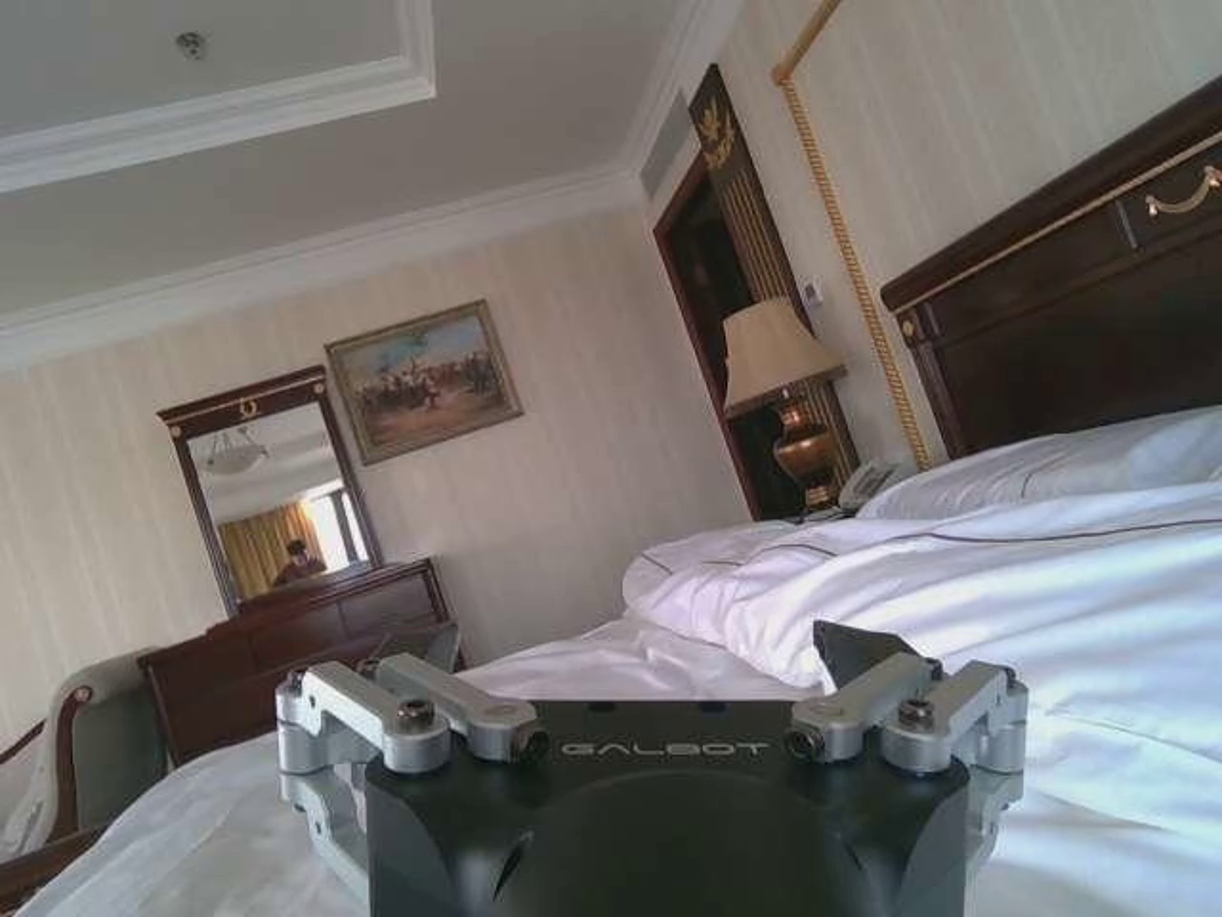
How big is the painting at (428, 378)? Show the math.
Actual span: about 76.6 cm
Edge pixels: (346, 405), (502, 354)
Span in the image = sqrt((502 - 346)^2 + (405 - 354)^2) = 164 px
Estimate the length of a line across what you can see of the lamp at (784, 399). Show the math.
Actual span: about 57.2 cm
Edge pixels: (782, 298), (786, 470)
Span in the image = sqrt((786 - 782)^2 + (470 - 298)^2) = 172 px
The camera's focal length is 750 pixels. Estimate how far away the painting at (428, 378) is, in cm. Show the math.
Distance from the camera = focal length * actual span / span in the image = 750 * 76.6 / 164 = 350.3 cm
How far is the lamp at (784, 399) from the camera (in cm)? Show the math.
Distance from the camera = focal length * actual span / span in the image = 750 * 57.2 / 172 = 249.4 cm
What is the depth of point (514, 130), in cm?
316.9
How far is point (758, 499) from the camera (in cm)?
363.8
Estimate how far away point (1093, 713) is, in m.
0.403
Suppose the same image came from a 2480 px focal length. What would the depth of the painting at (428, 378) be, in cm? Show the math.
Distance from the camera = focal length * actual span / span in the image = 2480 * 76.6 / 164 = 1158.3 cm
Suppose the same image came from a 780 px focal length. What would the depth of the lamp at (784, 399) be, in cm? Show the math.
Distance from the camera = focal length * actual span / span in the image = 780 * 57.2 / 172 = 259.4 cm
